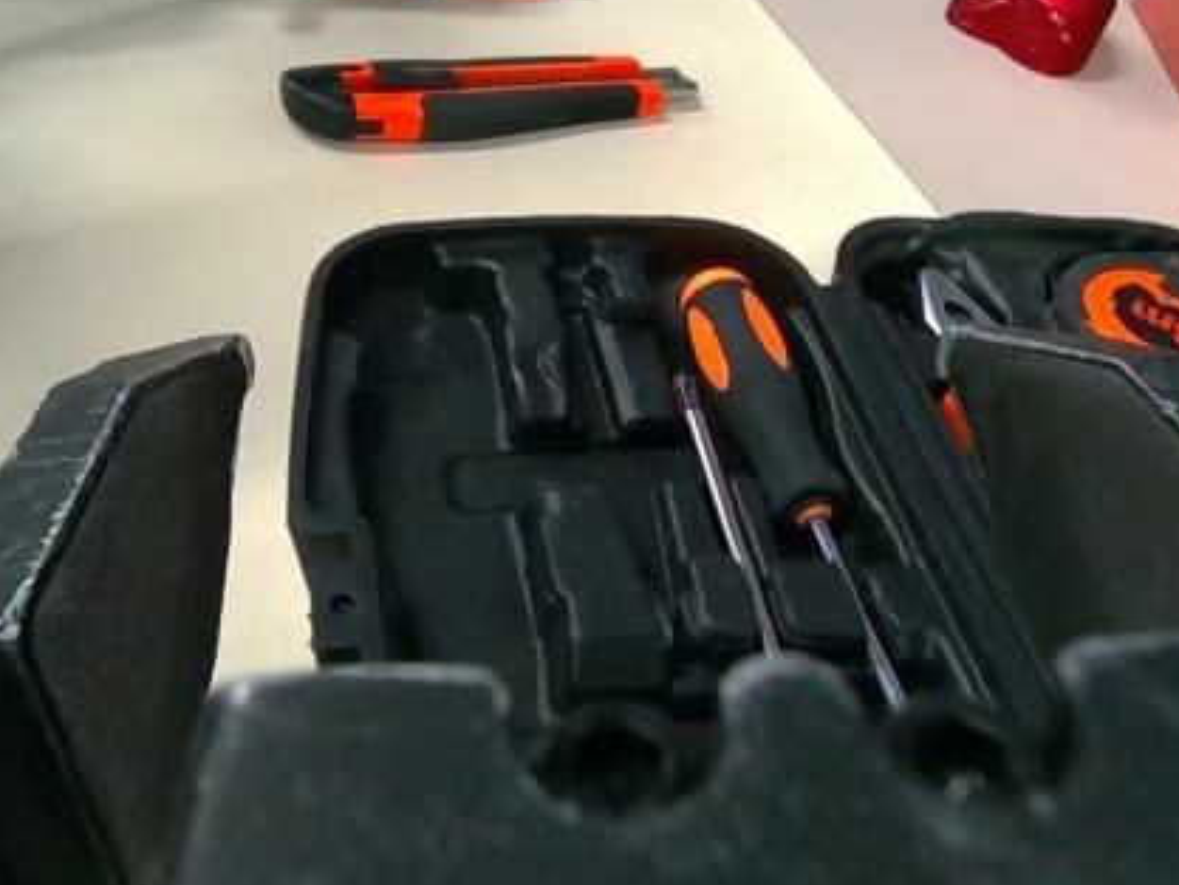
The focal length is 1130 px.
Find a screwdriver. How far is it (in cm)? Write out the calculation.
Pixel: (747, 371)
Edge pixels: (766, 505), (839, 474)
Apparent size = √((839 − 766)² + (505 − 474)²) = 79 px
True size ≈ 1.9 cm
Depth = focal length × true size / apparent size = 1130 × 1.9 / 79 = 27.2 cm
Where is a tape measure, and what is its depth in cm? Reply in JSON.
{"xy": [1123, 298], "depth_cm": 31.1}
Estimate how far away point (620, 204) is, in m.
0.37
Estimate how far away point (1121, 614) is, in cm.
7.6
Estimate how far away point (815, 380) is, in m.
0.28
